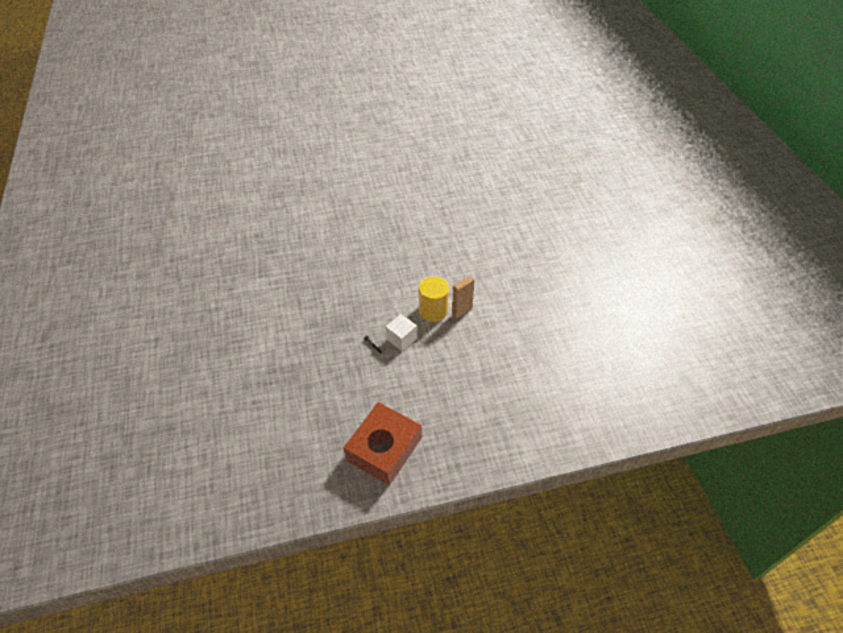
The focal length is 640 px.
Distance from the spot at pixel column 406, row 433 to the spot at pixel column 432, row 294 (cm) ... 17
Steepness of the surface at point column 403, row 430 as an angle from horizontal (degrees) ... 0
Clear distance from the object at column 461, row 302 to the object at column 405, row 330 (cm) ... 6
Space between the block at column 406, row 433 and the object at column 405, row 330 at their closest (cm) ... 9
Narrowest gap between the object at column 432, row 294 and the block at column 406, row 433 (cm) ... 14
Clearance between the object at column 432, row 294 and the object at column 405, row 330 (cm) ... 3
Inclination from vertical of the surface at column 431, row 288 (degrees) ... 90
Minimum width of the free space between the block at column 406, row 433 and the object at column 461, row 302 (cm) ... 16
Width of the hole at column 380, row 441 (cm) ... 3
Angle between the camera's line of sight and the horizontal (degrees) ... 51
